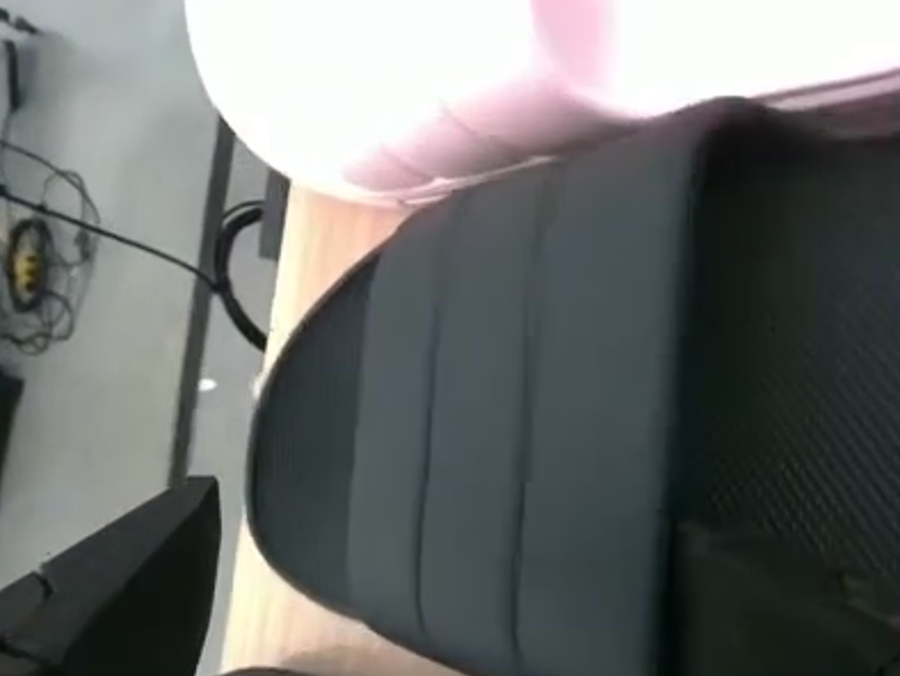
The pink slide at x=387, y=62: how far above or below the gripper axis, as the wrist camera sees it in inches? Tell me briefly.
Target offset 2.6 inches up.
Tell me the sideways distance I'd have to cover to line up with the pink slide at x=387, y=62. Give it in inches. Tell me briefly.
Around 0.1 inches left.
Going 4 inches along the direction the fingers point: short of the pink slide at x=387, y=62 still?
nope
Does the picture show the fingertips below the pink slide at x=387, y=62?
Yep.
